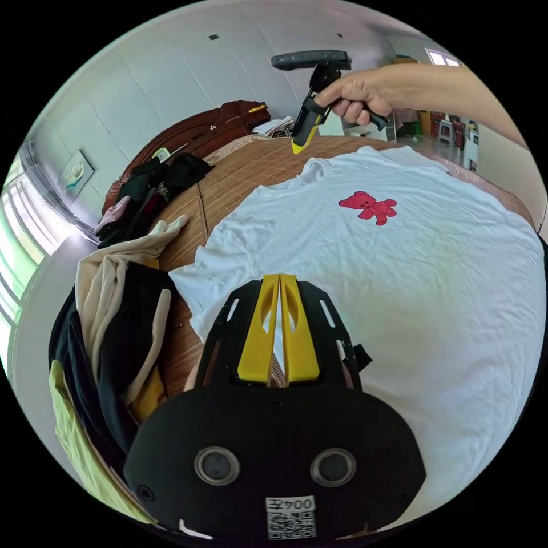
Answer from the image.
the spot at pixel x=404, y=213 distance to camera - 24.1 centimeters.
depth at the spot at pixel x=189, y=349 - 24.7 centimeters.
the spot at pixel x=290, y=168 vs the spot at pixel x=275, y=138 nearer - The spot at pixel x=290, y=168.
front-most of the spot at pixel x=212, y=169, the spot at pixel x=303, y=365 - The spot at pixel x=303, y=365.
the spot at pixel x=398, y=380 depth value - 11.9 centimeters.
